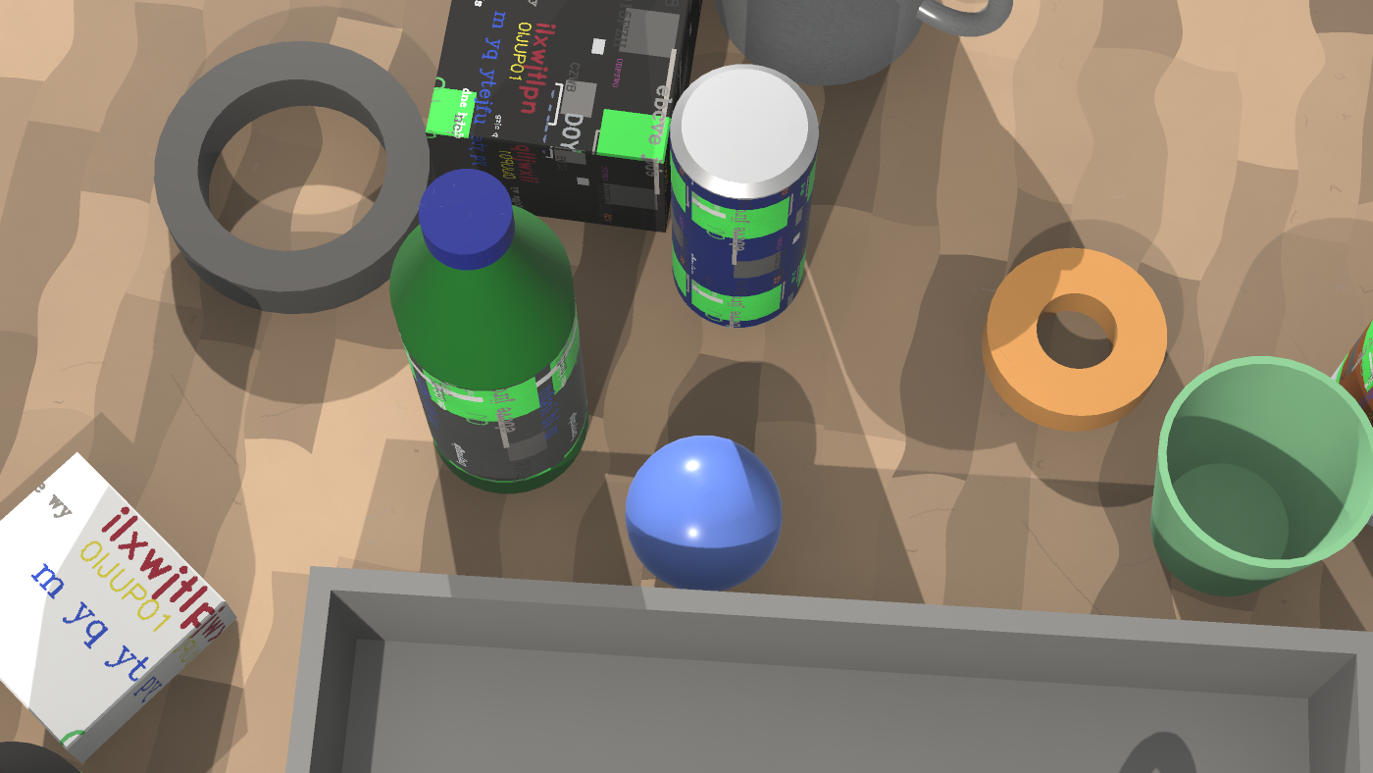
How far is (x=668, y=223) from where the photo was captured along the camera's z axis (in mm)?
996

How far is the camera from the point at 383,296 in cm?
98.5

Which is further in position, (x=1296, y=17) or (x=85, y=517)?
(x=1296, y=17)

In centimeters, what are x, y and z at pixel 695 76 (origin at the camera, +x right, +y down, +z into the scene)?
(0.4, -13.0, 101.9)

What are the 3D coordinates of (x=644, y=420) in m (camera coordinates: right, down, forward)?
(-0.017, 0.013, 0.967)

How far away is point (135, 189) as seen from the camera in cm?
100.1

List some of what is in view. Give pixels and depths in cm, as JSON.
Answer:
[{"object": "can", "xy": [741, 193], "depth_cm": 85.6}]

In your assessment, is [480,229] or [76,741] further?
[76,741]

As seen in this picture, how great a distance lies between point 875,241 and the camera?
3.257 ft

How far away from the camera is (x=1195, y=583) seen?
3.057 ft

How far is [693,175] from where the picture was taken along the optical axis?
0.86 m

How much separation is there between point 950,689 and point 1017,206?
20.5cm

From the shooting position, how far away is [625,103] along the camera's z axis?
93.9 cm

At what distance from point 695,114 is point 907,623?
0.20 meters

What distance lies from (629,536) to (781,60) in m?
0.22

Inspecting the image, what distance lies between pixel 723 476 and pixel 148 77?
313 mm

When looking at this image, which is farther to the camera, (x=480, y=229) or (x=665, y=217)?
(x=665, y=217)

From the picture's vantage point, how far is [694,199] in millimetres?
874
